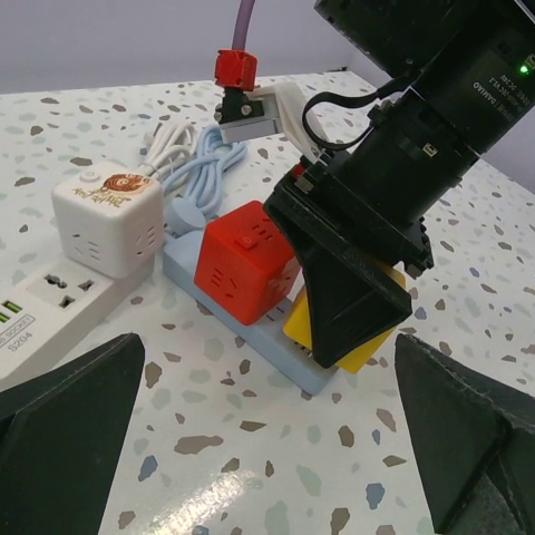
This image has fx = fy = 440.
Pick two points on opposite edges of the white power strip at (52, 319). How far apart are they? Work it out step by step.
Real size ~ 5.7 cm
Endpoints: (25, 278), (71, 347)
Size in the image = sqrt((71 - 25)**2 + (347 - 278)**2) = 83 px
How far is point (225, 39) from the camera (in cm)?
68.8
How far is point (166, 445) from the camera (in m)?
0.277
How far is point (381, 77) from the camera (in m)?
0.879
